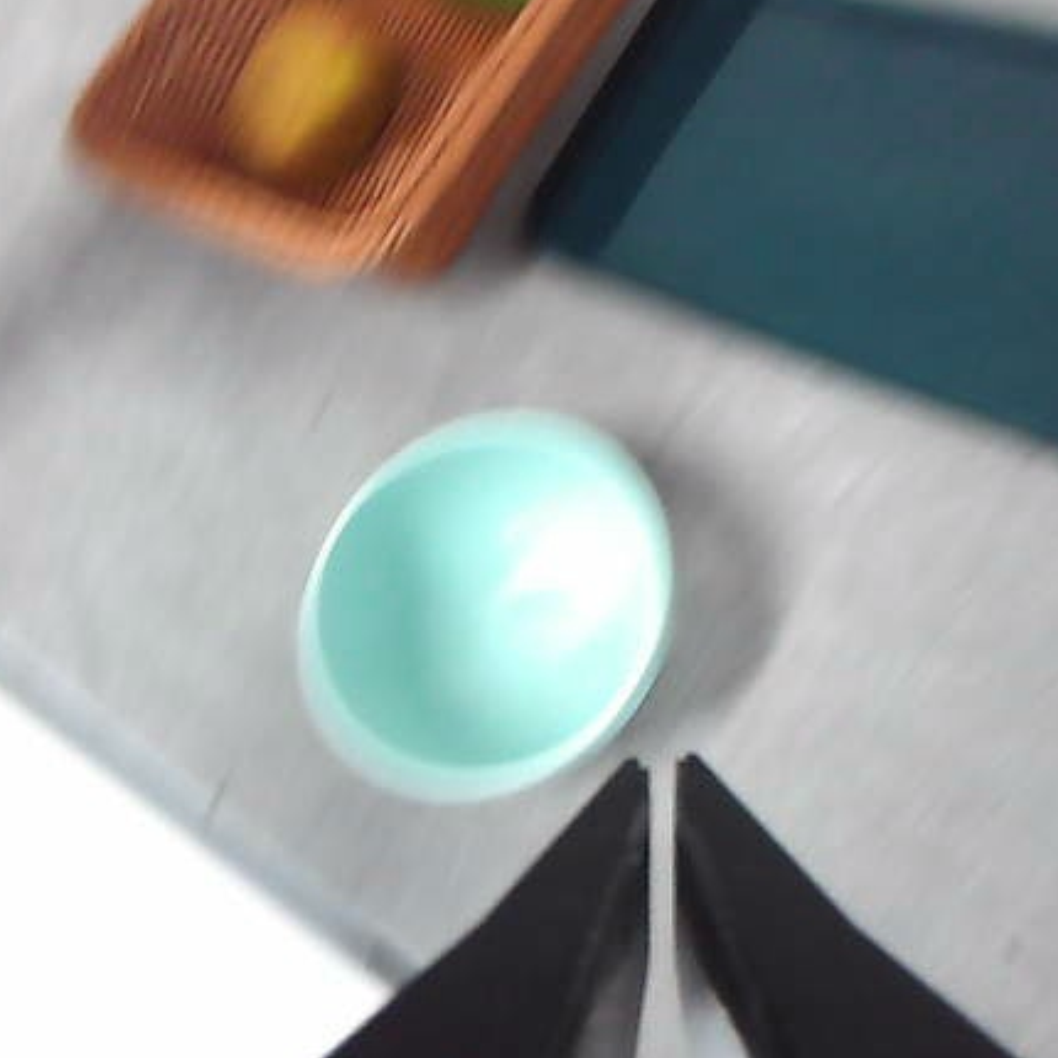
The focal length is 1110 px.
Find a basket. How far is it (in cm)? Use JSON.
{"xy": [485, 75], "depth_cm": 41.0}
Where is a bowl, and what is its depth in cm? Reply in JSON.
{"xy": [485, 594], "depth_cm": 40.6}
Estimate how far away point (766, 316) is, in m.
0.412
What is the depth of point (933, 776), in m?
0.341
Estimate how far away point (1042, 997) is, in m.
0.312
